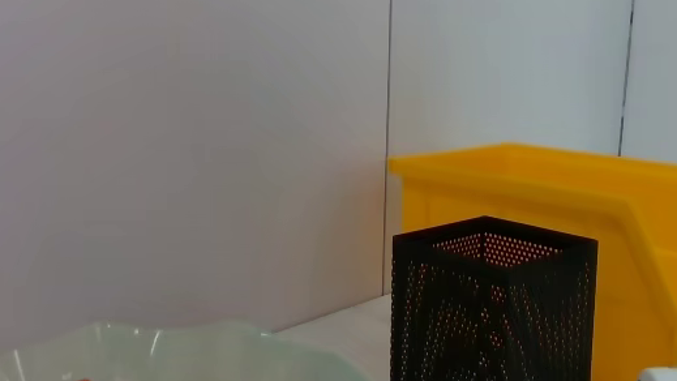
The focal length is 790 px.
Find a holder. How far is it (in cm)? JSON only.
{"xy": [495, 358], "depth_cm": 33.9}
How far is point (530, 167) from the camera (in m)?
0.609
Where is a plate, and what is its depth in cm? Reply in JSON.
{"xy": [262, 369], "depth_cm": 38.3}
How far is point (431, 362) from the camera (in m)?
0.365
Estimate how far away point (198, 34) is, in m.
0.462
